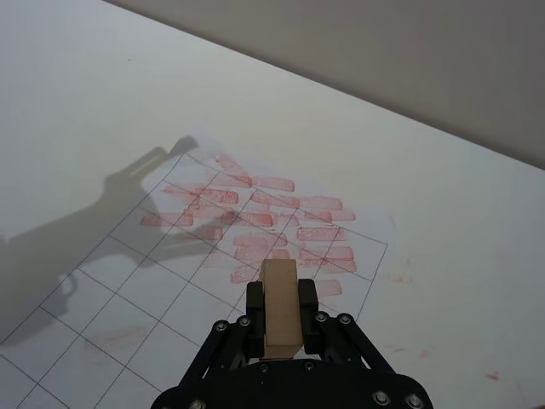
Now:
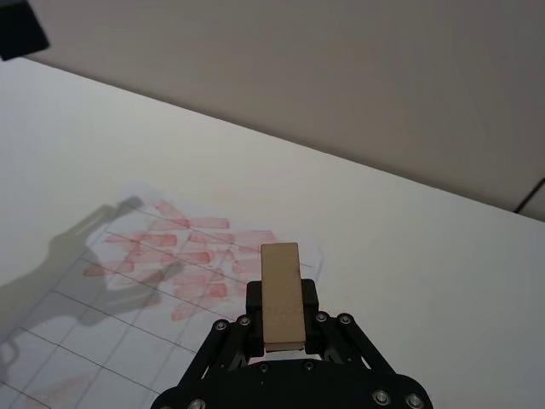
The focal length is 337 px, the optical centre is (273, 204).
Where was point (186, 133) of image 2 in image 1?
[251, 83]
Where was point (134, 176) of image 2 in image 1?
[194, 125]
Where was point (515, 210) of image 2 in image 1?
out of view
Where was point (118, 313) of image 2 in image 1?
[175, 268]
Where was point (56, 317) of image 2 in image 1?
[113, 264]
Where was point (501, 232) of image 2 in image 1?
out of view
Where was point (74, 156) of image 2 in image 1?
[133, 98]
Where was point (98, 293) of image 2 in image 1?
[155, 244]
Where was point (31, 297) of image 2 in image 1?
[89, 241]
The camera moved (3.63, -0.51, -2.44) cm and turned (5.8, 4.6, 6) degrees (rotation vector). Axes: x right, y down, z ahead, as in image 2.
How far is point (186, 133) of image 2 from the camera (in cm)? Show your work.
In image 1: (251, 83)
Lens distortion: small
Without the rotation = (251, 83) rotated by (-5.8, -4.6, -6) degrees = (214, 124)
Disparity in x = 214 - 186 = 28 px
Pixels from centre = 214 - 273 = -59 px
Depth = (focal length · move right - pixels from centre · move ahead) / disparity = (337 · 3.63 - (-59) · (-2.44)) / 28 = (1223.31 - 143.96) / 28 = 1079.35 / 28 = 38.5 cm
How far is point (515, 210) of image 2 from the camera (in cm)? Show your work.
In image 1: out of view, so can't triangulate
Depth ≈ 32.3 cm
